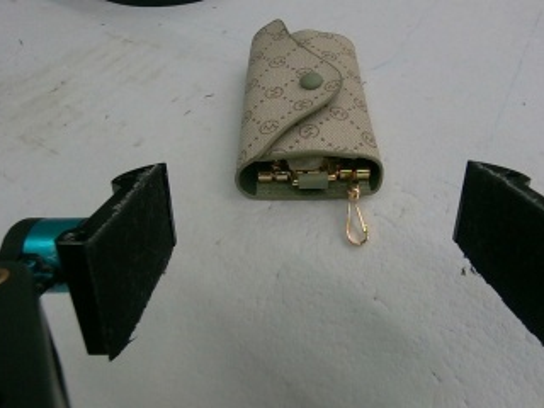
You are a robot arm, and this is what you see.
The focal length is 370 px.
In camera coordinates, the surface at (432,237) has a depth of one hundred forty-nine millimetres.
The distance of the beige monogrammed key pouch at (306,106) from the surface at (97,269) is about one hundred twelve millimetres.
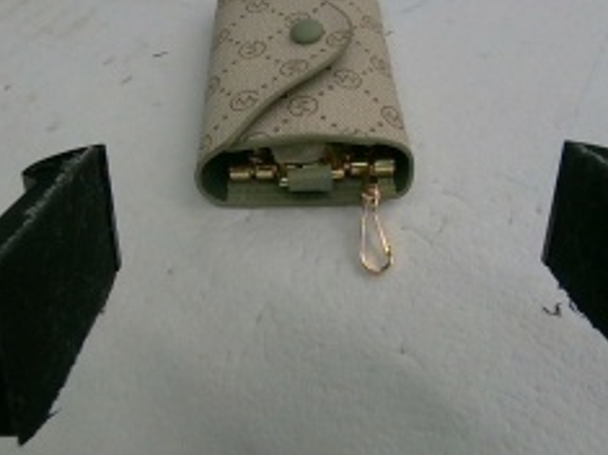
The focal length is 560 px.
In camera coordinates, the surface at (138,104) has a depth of one hundred ninety-six millimetres.
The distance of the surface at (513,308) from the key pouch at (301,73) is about eighty-five millimetres.
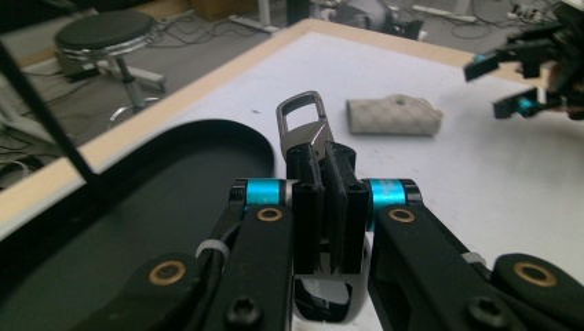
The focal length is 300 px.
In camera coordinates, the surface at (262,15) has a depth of two thousand fifty-one millimetres.
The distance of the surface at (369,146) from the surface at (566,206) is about two hundred millimetres.
